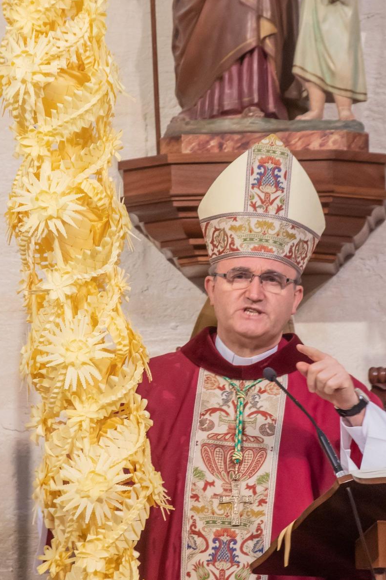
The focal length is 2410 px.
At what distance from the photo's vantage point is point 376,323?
939cm

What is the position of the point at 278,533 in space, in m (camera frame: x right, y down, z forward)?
(0.24, 0.67, 6.68)

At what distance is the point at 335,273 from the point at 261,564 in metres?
3.95

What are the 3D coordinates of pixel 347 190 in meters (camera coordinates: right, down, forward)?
(0.53, -0.34, 8.28)

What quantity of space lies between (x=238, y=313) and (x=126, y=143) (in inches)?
118

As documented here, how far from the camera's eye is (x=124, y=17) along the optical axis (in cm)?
1001

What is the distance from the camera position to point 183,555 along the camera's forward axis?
6.70 m

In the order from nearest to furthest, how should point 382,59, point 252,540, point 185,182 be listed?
point 252,540
point 185,182
point 382,59

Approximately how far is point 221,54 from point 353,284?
4.29 feet

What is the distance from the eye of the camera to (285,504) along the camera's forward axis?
6.76 meters

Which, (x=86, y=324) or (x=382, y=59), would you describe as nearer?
(x=86, y=324)

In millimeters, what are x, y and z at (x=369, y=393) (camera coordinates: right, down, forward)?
(526, 310, 7179)

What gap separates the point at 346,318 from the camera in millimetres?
9431

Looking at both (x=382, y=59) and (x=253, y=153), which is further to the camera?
(x=382, y=59)

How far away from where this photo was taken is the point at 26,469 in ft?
30.8

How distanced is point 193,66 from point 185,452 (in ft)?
7.22

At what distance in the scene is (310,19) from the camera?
27.9ft

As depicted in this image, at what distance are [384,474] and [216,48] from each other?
390 centimetres

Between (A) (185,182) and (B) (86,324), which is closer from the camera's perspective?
(B) (86,324)

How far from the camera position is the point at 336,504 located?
16.3ft

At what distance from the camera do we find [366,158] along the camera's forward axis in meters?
8.36

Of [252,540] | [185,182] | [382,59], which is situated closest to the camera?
[252,540]

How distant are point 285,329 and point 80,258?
396 centimetres
